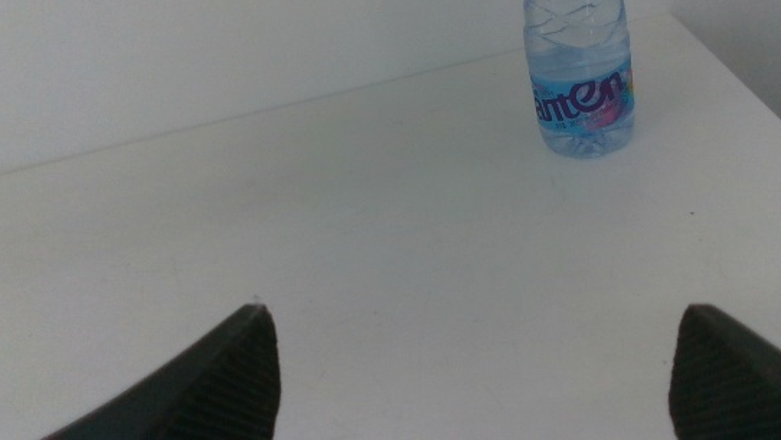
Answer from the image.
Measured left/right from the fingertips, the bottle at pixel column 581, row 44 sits 8 centimetres to the right.
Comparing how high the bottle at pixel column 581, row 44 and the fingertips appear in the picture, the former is higher.
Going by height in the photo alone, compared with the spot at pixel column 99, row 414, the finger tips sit higher.
